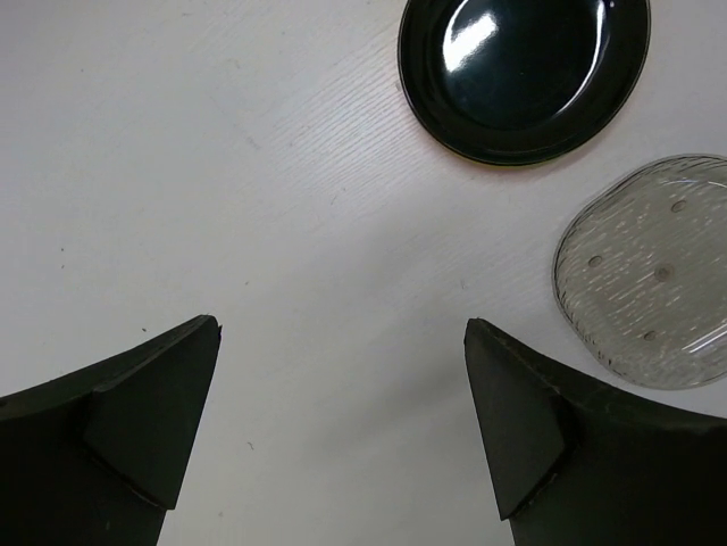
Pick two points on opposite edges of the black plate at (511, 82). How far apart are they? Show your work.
Actual size ~ 14.4 cm
Edge pixels: (402, 82), (635, 82)
Size in the image = 635 - 402 = 233 px
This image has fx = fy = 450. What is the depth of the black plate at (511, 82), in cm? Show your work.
Depth = focal length * actual size / size in the image = 450 * 14.4 / 233 = 27.8 cm
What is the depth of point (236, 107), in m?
0.35
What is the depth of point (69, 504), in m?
0.08
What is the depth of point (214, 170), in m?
0.36
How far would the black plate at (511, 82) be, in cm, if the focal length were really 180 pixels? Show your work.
Depth = focal length * actual size / size in the image = 180 * 14.4 / 233 = 11.1 cm
